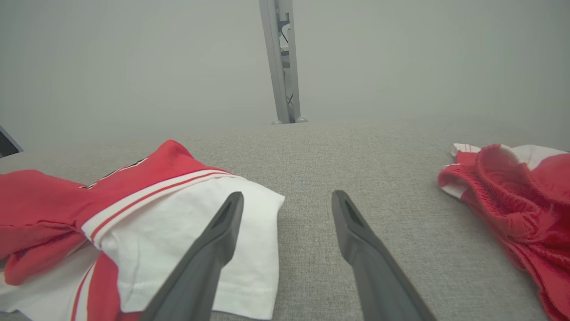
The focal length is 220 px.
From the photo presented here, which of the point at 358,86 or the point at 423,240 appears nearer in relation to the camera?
the point at 423,240

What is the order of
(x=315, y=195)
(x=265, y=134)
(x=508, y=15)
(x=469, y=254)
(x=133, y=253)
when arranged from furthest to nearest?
(x=508, y=15)
(x=265, y=134)
(x=315, y=195)
(x=469, y=254)
(x=133, y=253)

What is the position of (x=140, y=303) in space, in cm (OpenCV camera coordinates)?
(-8.7, 7.5, 13.0)

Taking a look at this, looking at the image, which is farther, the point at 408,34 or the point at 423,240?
the point at 408,34

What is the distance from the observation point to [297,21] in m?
0.516

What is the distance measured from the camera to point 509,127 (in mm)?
302

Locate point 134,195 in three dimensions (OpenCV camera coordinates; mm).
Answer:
(-100, 11, 145)

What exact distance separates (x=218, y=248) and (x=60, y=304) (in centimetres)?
18.4

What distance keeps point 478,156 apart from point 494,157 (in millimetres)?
11

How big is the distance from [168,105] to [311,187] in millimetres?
612

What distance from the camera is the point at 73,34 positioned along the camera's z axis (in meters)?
0.539

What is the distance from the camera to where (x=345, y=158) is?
0.262 m

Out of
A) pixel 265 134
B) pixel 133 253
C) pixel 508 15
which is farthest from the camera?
pixel 508 15

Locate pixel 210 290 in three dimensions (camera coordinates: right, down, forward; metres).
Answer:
(-0.023, 0.034, 0.067)

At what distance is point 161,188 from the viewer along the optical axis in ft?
0.489

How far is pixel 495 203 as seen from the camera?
0.161 meters

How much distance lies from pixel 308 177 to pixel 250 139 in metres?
0.137

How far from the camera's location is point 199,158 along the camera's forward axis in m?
0.294

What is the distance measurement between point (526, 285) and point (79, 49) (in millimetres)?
924

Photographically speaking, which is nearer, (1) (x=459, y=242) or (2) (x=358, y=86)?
(1) (x=459, y=242)

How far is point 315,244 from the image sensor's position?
17.4 centimetres

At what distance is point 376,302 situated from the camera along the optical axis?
6.1cm

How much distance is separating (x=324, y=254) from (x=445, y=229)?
10.1 cm
